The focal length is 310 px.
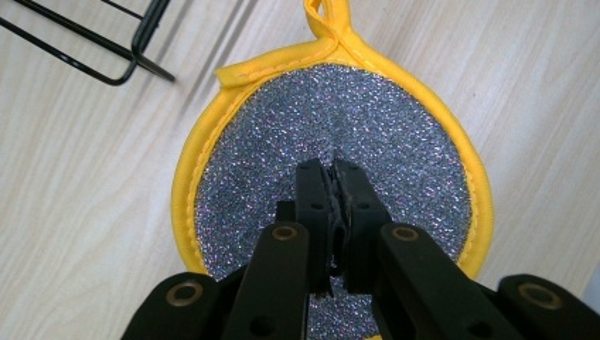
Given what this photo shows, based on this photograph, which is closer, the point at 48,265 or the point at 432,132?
the point at 432,132

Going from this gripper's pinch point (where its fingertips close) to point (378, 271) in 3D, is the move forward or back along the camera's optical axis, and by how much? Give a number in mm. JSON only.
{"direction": "back", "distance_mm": 36}

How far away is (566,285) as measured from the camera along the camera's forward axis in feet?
0.531

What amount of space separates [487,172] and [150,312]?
0.567 feet

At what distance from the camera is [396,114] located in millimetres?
116

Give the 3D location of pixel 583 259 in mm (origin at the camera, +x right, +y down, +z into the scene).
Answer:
(150, 47, 161)

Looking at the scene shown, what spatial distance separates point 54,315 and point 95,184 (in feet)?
0.267

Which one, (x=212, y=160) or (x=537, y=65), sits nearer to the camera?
(x=212, y=160)

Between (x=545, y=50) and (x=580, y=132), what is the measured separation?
0.048 metres

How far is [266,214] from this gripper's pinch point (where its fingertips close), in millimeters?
24

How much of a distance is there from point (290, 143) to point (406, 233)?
2.28 inches

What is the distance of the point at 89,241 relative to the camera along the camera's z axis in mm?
183

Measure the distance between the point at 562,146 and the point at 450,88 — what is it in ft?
0.219

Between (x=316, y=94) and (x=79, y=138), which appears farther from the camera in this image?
(x=79, y=138)

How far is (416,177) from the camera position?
118mm

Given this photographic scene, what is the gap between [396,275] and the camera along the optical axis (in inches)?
2.48

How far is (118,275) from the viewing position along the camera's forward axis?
18.1 cm

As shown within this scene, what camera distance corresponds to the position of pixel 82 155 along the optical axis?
186 mm

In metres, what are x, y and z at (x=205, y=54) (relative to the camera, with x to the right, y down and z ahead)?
(-0.056, -0.069, 0.182)

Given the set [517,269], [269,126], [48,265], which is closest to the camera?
[269,126]

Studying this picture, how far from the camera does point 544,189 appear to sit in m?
0.164

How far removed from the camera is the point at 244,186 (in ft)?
0.384

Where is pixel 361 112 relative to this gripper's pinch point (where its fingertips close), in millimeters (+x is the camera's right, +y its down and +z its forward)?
(14, -29, 4)

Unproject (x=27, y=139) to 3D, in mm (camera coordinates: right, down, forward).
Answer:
(-169, -19, 189)

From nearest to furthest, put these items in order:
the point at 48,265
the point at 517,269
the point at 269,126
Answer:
the point at 269,126, the point at 517,269, the point at 48,265

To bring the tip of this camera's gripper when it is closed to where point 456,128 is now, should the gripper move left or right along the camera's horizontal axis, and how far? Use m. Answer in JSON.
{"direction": "right", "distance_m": 0.056}

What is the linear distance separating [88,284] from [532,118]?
27.1cm
